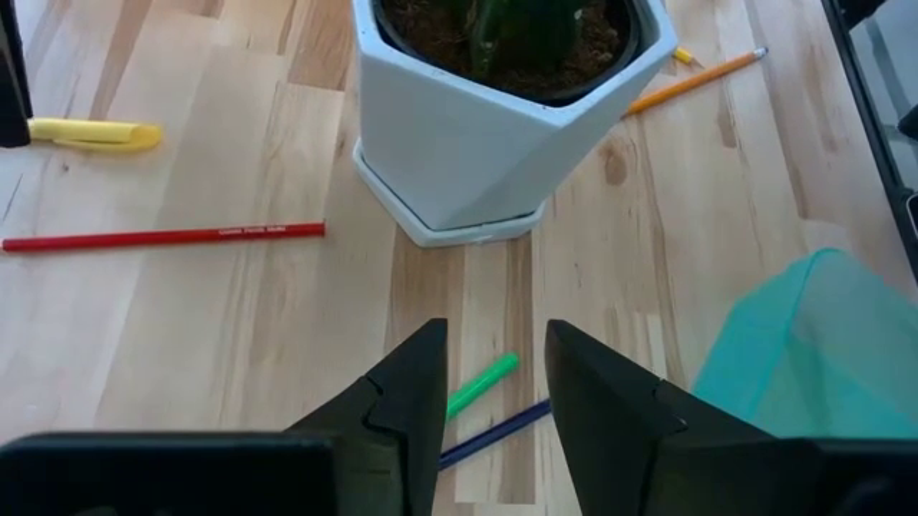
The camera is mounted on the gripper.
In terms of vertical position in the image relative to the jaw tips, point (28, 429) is further down.
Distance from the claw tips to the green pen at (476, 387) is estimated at 15.6 cm.
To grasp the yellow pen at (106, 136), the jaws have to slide left.
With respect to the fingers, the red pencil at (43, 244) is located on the left.
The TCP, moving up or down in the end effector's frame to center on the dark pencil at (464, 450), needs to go 12.4 cm down.
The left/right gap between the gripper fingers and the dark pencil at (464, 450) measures 1.0 cm to the left.
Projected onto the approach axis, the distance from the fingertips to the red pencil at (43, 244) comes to 13.2 cm.
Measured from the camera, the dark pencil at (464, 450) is 24.7 cm away.
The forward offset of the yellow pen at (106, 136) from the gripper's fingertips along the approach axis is 17.5 cm.
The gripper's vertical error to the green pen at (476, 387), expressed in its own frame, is 9.8 cm down.
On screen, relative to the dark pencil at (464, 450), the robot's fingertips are higher.
